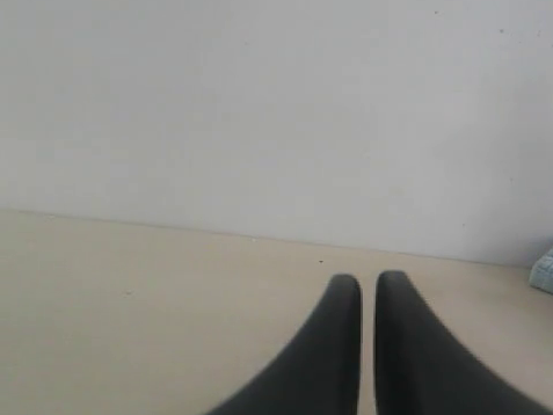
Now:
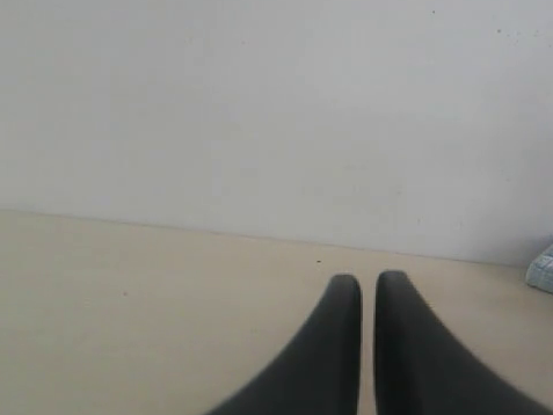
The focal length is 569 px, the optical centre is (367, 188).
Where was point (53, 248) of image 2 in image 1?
[56, 249]
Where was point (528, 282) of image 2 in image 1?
[531, 283]
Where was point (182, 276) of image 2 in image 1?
[184, 276]
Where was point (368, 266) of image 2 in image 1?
[368, 266]
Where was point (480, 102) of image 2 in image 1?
[482, 102]
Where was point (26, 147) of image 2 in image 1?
[28, 148]
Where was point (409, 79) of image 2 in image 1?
[411, 79]
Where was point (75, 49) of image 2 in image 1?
[78, 50]
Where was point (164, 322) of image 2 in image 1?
[166, 323]
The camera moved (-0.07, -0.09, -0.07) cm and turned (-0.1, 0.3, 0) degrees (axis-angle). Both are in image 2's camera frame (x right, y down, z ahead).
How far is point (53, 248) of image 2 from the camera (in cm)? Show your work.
Same point in image 1: (56, 249)
Lens distortion: small
Without the rotation = (56, 249) rotated by (0.1, -0.3, 0) degrees = (52, 248)
Disparity in x = 52 - 53 = -1 px, too small to triangulate
Estimated depth ≈ 65.0 cm
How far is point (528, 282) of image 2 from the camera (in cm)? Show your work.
Same point in image 1: (531, 283)
Lens distortion: small
Without the rotation = (531, 283) rotated by (0.1, -0.3, 0) degrees = (528, 282)
Disparity in x = 528 - 528 = 0 px, too small to triangulate
Estimated depth ≈ 69.6 cm
